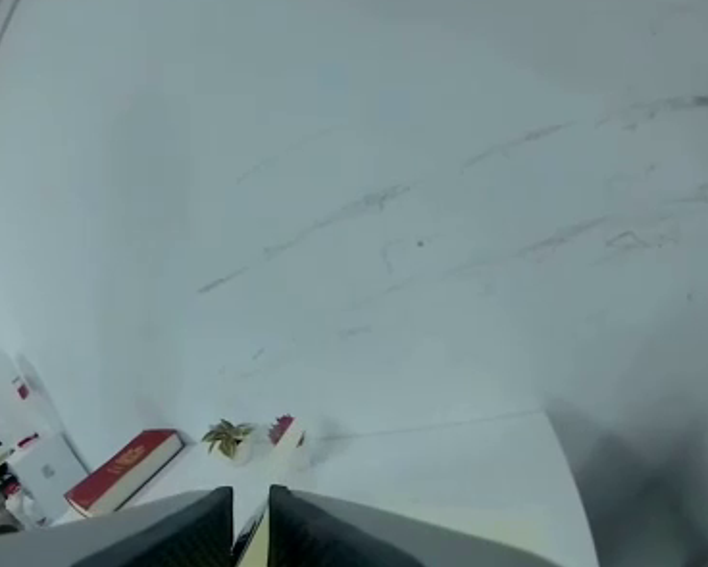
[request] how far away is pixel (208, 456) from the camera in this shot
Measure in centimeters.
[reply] approx. 46.4 centimeters
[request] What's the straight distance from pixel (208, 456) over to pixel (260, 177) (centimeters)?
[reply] approx. 52.6 centimeters
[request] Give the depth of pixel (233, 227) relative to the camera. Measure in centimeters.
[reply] approx. 38.6 centimeters
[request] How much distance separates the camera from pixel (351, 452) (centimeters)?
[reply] approx. 39.1 centimeters
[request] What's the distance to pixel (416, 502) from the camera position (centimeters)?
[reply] approx. 28.5 centimeters
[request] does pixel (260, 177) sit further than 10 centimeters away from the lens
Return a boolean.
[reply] true
